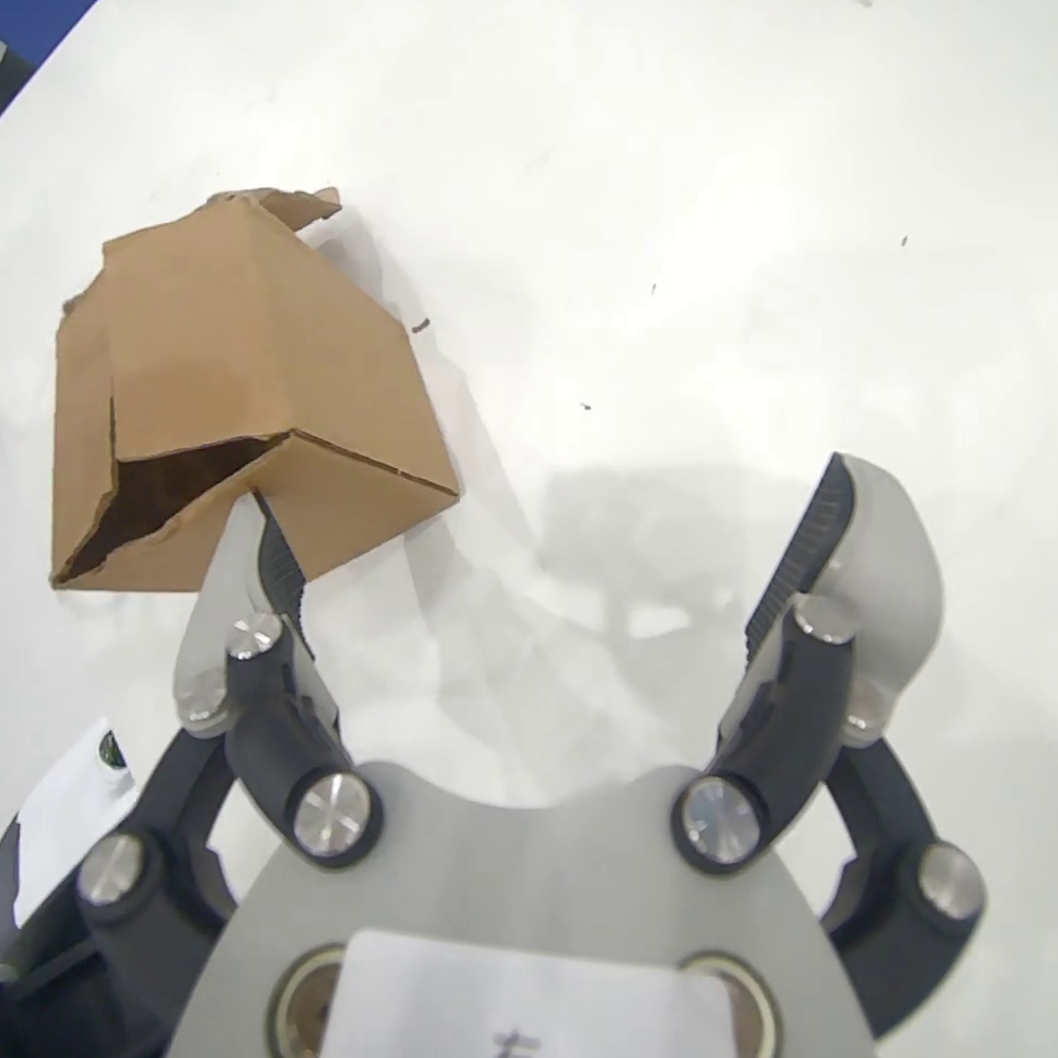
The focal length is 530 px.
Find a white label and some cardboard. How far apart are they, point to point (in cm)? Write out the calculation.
White label: at (409, 998), depth ≈ 4.4 cm
Cardboard: at (219, 363), depth ≈ 11.9 cm
Difference in the image plane ≈ 9.4 cm
Depth difference = 11.9 - 4.4 = 7.5 cm
Distance = √(difference in the image plane² + depth difference²) = √(9.4² + 7.5²) = 12.0 cm
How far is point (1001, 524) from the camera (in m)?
0.135
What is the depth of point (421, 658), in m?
0.173
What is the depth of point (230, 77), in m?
0.284
